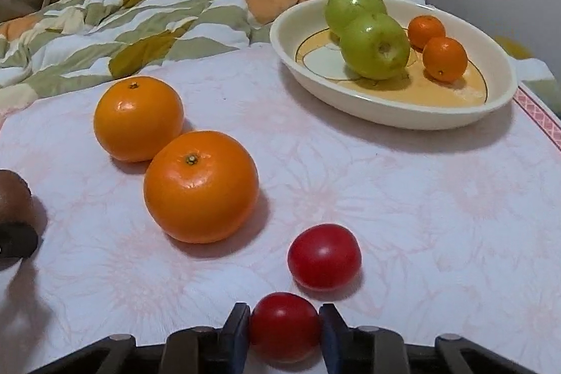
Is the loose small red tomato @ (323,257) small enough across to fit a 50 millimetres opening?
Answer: Yes.
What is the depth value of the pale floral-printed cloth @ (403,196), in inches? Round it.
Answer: 8 inches.
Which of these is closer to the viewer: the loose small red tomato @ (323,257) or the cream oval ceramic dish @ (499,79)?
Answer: The loose small red tomato.
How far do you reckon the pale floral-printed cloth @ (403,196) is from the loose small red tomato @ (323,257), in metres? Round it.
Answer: 0.08 metres.
